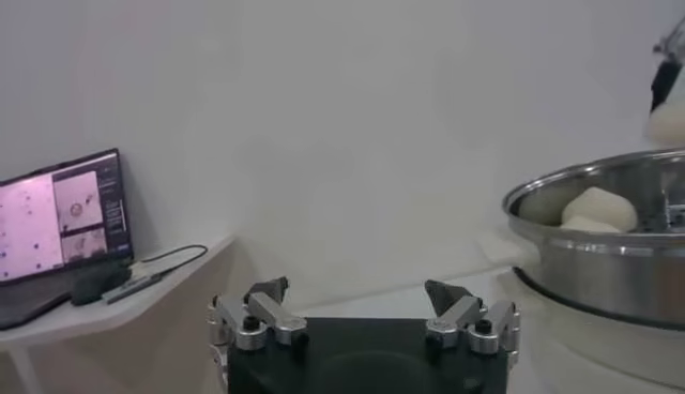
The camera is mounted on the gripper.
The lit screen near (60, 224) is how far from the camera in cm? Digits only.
81.0
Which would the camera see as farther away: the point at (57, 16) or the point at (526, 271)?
point at (57, 16)
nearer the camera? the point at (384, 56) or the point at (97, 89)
point at (384, 56)
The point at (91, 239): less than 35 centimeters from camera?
no
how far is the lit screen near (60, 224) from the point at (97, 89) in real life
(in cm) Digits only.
32.2
